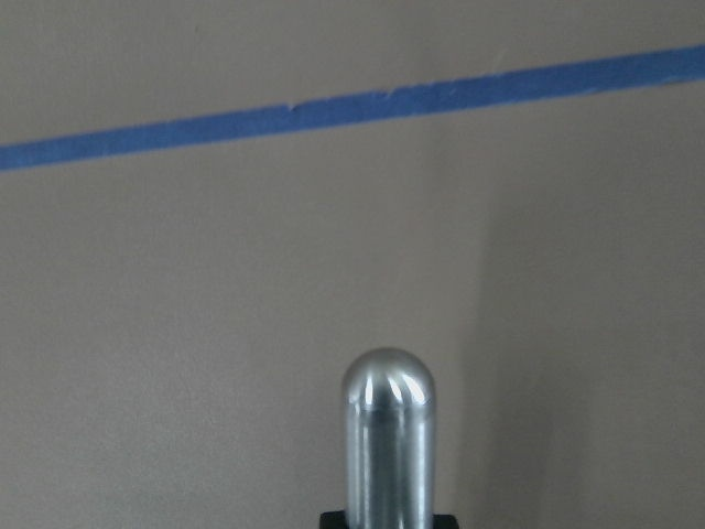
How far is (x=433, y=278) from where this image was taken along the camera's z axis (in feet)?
0.599

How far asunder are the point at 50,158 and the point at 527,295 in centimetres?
18.9

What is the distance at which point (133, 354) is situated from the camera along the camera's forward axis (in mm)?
216

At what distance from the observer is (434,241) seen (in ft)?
0.588

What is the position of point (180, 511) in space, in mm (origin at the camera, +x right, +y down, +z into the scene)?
(-79, 111, 233)

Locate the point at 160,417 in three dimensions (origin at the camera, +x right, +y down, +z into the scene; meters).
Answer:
(-0.083, 0.065, 0.222)

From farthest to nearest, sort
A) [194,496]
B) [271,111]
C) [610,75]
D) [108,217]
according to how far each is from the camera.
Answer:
[194,496], [108,217], [271,111], [610,75]

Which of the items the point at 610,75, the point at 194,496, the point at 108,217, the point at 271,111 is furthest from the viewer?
the point at 194,496

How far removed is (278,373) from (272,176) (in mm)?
77

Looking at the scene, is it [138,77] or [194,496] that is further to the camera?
[194,496]

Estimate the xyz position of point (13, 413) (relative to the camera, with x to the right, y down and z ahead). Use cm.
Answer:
(-15.9, 6.8, 23.8)

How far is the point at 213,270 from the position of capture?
0.199m

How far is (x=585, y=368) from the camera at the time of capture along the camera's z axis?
7.08 inches

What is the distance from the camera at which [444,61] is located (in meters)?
0.164

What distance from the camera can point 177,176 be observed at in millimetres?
193

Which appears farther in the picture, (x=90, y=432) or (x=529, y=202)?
(x=90, y=432)

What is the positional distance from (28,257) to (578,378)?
0.223m

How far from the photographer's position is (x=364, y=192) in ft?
0.590

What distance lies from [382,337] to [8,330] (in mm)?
168

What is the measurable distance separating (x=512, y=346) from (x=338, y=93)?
0.107 metres

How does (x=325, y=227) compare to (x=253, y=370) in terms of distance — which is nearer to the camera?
(x=325, y=227)

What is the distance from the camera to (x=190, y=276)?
202 millimetres

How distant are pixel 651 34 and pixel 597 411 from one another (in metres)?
0.125
